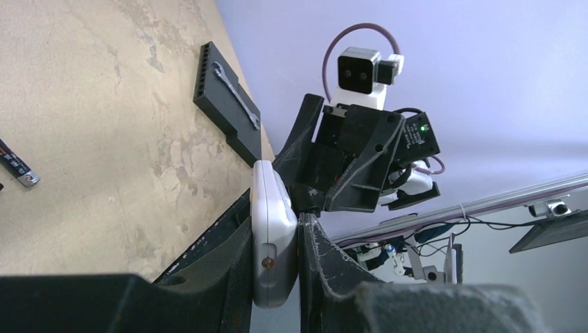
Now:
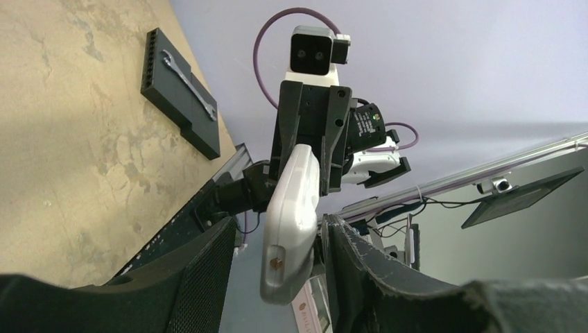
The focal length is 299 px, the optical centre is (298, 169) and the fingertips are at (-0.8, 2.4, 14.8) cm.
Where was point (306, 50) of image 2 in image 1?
[351, 71]
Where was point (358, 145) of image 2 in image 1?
[408, 156]
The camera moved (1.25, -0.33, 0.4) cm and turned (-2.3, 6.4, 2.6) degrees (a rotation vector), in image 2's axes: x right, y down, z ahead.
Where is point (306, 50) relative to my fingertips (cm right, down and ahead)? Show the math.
Same point in image 1: (351, 71)
Lens distortion: too large to triangulate
Depth ~ 30.0 cm
Right of the camera = (x - centre x) * depth / focal length = (306 - 298) * 30.0 / 299 = 0.8 cm
Down from the camera = (y - centre y) * depth / focal length = (50 - 169) * 30.0 / 299 = -11.9 cm
From the fingertips = (right, down, depth) - fingertips = (0.8, -11.9, 30.0) - (-0.8, 2.4, 14.8) = (1.6, -14.3, 15.2) cm
Between the fingers? no
